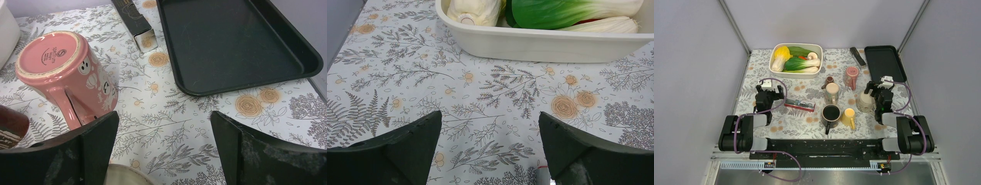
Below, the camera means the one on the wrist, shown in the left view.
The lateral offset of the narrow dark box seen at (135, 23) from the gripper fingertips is 5.7 centimeters to the left.
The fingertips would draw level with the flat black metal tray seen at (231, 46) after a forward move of 20.4 centimeters.
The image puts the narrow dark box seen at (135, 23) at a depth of 32.1 centimeters.
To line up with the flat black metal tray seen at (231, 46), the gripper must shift right.
